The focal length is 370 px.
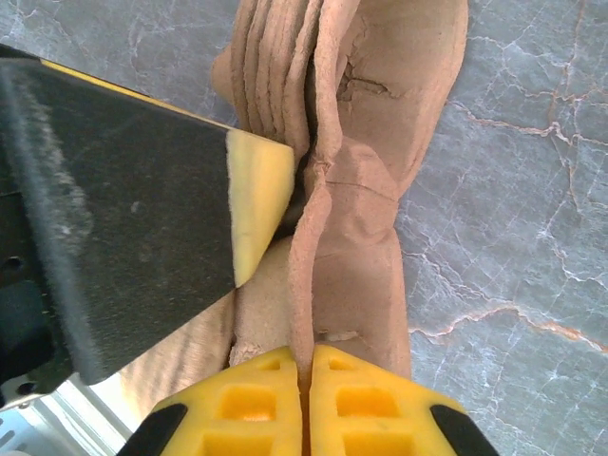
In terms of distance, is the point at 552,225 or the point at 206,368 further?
the point at 552,225

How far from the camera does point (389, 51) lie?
0.159 m

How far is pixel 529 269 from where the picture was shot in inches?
7.65

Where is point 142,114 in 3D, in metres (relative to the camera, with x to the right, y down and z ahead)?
(-0.028, -0.019, 0.063)

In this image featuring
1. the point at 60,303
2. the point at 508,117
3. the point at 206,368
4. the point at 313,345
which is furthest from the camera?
the point at 508,117

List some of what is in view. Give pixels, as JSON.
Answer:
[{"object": "outer tray", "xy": [351, 237]}]

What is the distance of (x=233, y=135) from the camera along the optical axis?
75mm

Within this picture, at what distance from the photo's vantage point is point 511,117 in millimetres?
185

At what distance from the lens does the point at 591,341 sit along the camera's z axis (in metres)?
0.196

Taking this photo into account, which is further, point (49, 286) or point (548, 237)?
point (548, 237)

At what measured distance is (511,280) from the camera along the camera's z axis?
0.196 meters

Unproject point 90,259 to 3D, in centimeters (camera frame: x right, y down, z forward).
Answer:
(-3.8, 0.6, 6.4)

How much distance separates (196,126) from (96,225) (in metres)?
0.025

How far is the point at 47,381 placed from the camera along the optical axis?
7.2 centimetres

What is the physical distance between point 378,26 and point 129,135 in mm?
134

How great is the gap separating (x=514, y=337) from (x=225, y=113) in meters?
0.198

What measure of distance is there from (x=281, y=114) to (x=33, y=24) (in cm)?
18.5

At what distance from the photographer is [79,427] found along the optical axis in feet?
0.760
